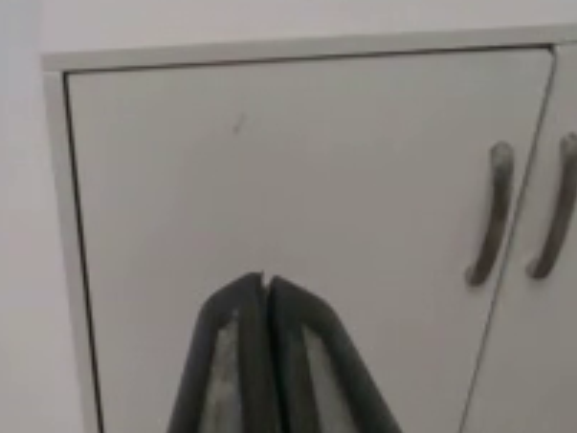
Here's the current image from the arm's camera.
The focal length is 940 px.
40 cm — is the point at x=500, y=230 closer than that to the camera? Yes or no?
No
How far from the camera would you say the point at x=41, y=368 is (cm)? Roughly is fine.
104 cm
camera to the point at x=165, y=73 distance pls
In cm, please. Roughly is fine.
52 cm
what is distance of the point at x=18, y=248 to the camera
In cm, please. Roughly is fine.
94 cm
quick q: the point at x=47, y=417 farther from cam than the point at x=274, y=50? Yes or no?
Yes
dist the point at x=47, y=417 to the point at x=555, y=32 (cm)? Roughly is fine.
75 cm
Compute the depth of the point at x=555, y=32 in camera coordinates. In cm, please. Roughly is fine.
57 cm
